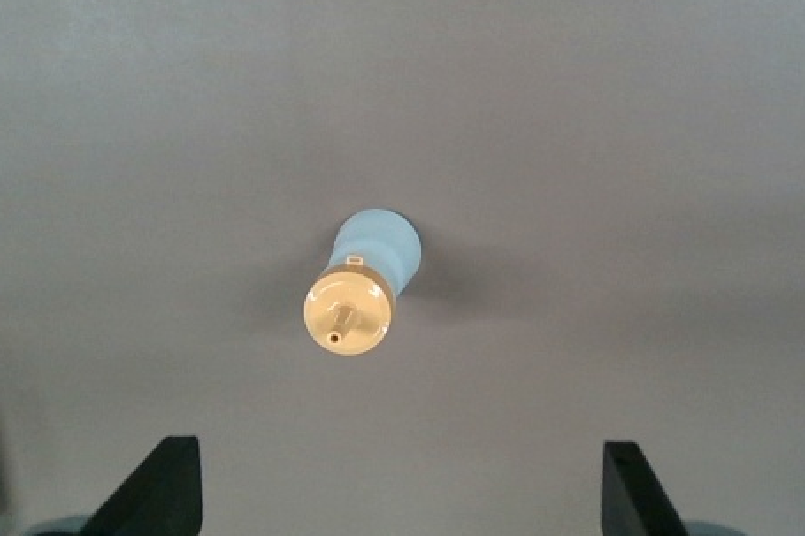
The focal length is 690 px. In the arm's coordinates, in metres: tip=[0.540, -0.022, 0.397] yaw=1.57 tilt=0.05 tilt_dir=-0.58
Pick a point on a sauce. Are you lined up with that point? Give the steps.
Sauce: pixel (360, 292)
Spot straight below the gripper: (446, 203)
Error right in the picture: about -0.049 m
Error up in the picture: about -0.029 m
Picture right, in the arm's axes = (cos(yaw), sin(yaw)) = (cos(1.57), sin(1.57)) = (0.001, 1.000)
Picture up, in the arm's axes = (-sin(yaw), cos(yaw)) = (-1.000, 0.001)
Move = error right * picture right + error up * picture up = -0.049 * (0.001, 1.000) + (-0.029) * (-1.000, 0.001) = (0.029, -0.049) m
Target = tip + move = (0.540, -0.022) + (0.029, -0.049) = (0.569, -0.071) m
Length of the move = sqrt(0.029^2 + (-0.049)^2) = 0.057 m
Lined up (within 0.02 m)? 0.057 >= 0.02, so no
